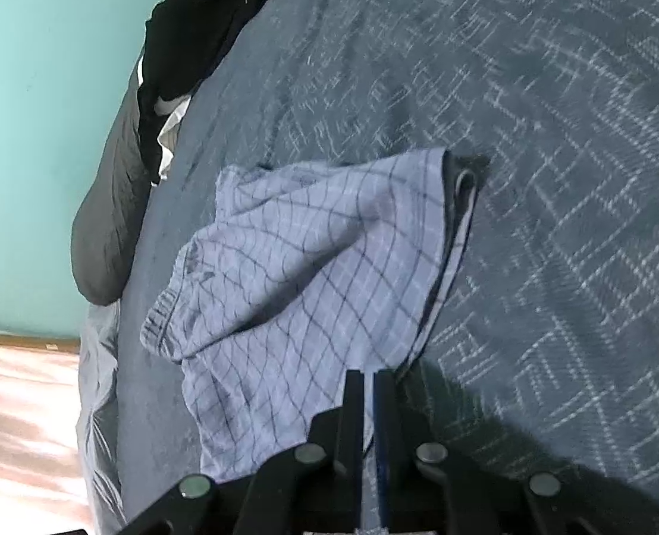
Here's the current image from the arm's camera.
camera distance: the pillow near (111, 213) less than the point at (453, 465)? No
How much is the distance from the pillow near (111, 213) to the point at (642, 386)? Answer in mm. 1183 millimetres
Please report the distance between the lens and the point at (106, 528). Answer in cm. 80.8 centimetres
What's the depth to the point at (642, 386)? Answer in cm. 5.4 centimetres
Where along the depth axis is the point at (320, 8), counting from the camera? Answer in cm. 26.2 centimetres
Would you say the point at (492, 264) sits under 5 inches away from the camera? Yes
